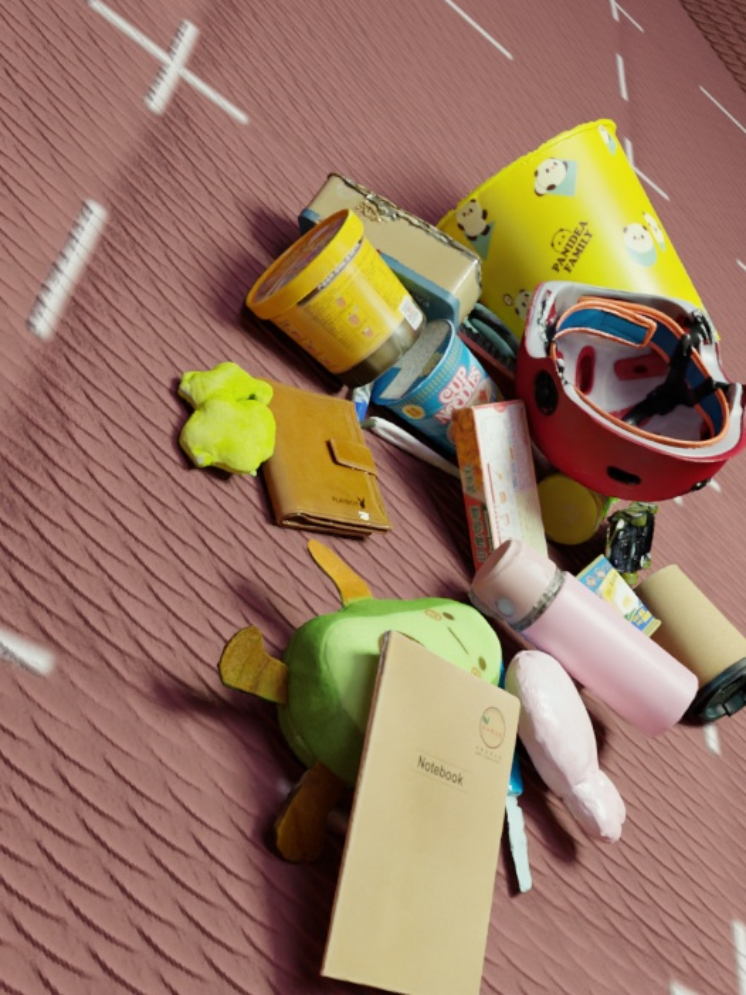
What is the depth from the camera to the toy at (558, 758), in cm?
101.1
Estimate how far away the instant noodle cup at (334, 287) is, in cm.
110.7
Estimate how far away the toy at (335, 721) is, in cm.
88.0
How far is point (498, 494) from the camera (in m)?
1.112
